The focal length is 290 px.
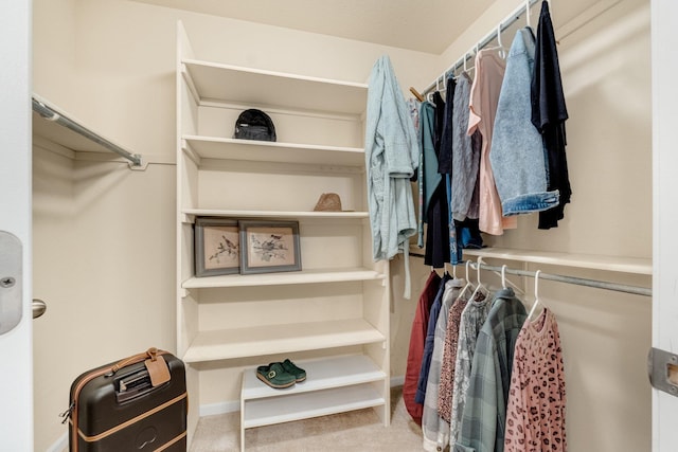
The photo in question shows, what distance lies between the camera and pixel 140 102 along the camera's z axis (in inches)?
66.7

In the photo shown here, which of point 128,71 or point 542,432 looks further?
point 128,71

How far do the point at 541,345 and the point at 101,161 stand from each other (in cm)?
228

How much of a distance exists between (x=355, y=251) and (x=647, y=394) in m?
1.45

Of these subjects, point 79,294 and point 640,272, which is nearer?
point 640,272

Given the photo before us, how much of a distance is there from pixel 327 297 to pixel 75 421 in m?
1.29

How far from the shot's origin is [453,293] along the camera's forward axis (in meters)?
1.40

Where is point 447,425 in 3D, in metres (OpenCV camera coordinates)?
(0.50, 0.91, 1.32)

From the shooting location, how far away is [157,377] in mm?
1153

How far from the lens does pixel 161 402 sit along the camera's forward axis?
117 cm

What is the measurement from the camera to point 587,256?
1.04 meters

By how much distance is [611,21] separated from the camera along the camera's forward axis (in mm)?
1099

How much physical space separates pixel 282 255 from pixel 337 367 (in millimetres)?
768

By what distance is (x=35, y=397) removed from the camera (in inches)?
52.2

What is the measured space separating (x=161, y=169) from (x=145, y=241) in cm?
43

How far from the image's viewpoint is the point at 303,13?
1767 millimetres

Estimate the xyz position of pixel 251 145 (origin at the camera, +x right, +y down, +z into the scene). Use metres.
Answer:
(-0.46, -0.42, 1.52)

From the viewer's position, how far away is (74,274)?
157cm

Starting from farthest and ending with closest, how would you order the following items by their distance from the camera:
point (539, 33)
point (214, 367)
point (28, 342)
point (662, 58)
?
point (214, 367) > point (539, 33) > point (662, 58) > point (28, 342)

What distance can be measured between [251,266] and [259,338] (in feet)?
1.36

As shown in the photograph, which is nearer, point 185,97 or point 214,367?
point 185,97

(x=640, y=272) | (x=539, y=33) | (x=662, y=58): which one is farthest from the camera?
(x=539, y=33)

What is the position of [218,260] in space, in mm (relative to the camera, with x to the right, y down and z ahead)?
(-694, 202, 1671)
